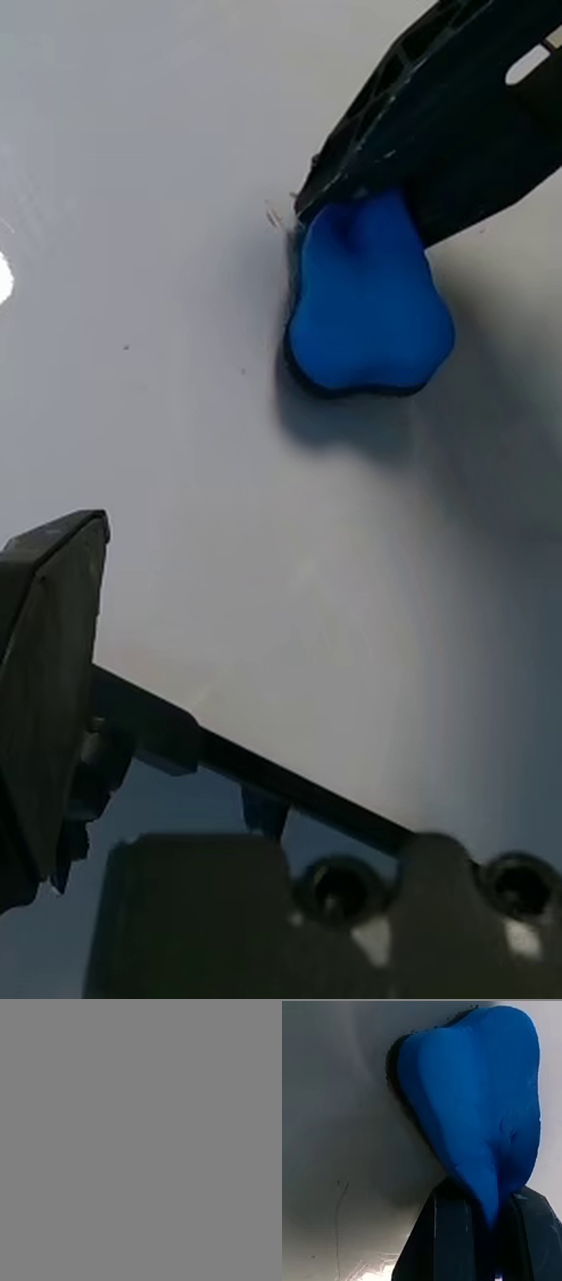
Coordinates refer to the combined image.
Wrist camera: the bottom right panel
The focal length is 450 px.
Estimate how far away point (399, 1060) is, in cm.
10.3
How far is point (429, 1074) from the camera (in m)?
0.10
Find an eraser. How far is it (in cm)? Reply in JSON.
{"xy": [476, 1111], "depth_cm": 10.5}
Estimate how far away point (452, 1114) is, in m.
0.10
